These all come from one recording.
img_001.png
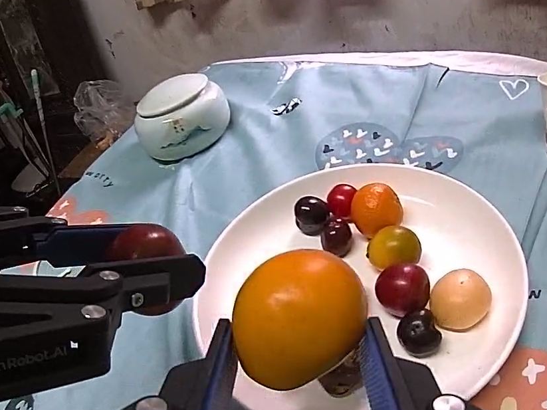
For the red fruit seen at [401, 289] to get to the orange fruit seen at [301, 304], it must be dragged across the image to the left.
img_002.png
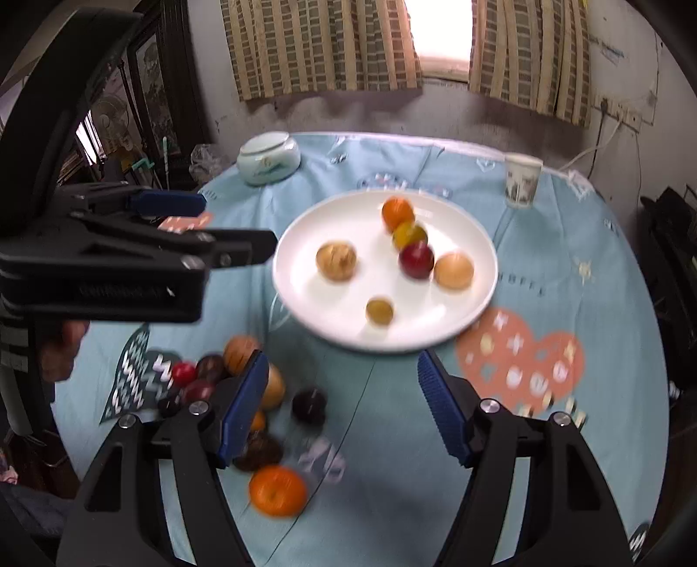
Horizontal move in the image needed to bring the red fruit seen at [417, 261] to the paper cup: right.
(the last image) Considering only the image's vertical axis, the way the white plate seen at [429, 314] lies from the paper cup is down.
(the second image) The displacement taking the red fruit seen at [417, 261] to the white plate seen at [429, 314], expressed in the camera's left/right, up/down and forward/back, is 0.010 m to the right, 0.054 m down and 0.010 m back.
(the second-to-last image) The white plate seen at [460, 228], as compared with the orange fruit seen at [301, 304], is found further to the right in the image.
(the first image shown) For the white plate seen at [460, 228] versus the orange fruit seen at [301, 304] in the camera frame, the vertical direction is up.
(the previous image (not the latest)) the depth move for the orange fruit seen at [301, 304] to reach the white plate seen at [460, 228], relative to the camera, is farther
